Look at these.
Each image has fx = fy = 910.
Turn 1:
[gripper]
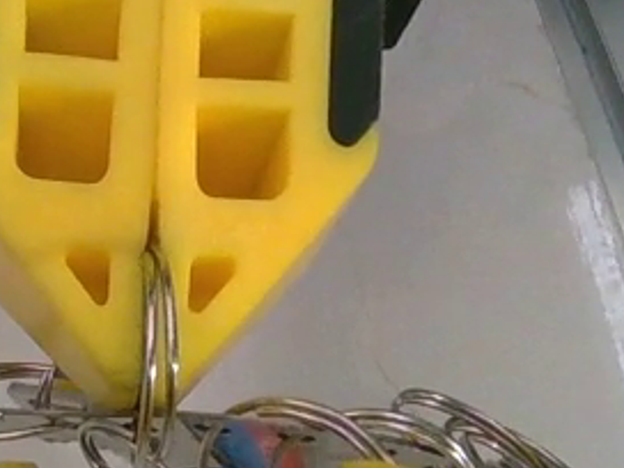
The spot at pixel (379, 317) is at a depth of 0.31 meters.
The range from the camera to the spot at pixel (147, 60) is 0.09 meters.
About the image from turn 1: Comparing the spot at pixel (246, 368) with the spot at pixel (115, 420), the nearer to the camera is the spot at pixel (115, 420).
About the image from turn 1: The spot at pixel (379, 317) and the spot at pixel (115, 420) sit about 0.21 meters from each other.
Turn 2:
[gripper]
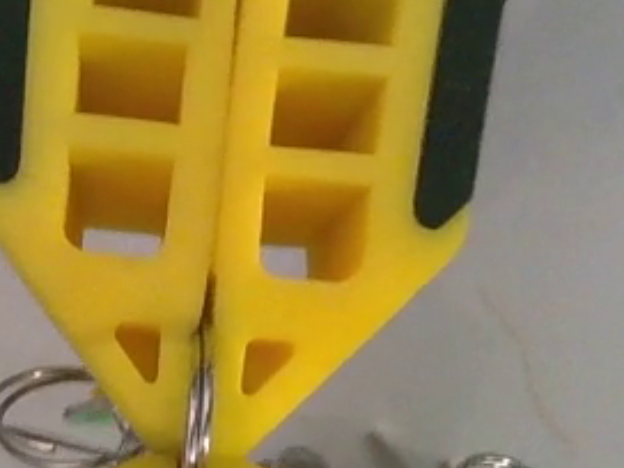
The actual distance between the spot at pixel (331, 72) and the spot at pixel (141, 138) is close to 0.02 meters.
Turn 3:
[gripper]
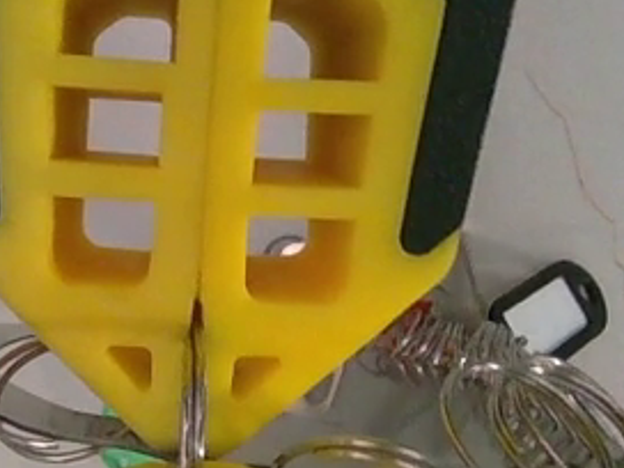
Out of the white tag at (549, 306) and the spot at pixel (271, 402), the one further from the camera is the white tag at (549, 306).
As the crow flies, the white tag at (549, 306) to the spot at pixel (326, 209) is 0.18 meters.
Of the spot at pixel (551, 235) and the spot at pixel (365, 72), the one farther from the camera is the spot at pixel (551, 235).
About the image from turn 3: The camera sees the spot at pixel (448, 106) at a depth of 0.08 meters.
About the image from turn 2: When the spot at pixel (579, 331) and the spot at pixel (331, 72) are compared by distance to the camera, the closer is the spot at pixel (331, 72).
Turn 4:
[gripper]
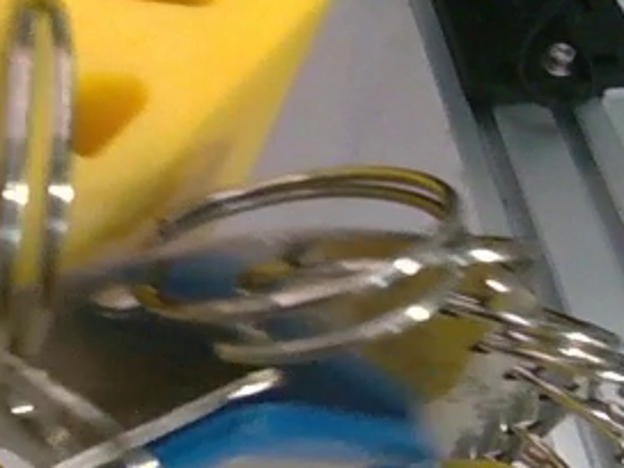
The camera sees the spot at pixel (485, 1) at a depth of 0.37 meters.
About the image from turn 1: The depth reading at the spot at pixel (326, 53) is 0.10 meters.
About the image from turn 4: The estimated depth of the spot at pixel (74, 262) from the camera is 0.06 meters.
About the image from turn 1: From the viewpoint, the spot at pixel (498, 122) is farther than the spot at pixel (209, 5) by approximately 0.24 meters.
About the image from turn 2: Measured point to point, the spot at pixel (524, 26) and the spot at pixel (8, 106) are 0.25 meters apart.
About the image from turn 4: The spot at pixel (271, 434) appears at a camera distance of 0.07 meters.
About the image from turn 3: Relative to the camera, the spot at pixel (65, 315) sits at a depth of 0.09 meters.
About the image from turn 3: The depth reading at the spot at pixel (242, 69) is 0.08 meters.
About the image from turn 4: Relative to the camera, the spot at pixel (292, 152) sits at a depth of 0.34 meters.
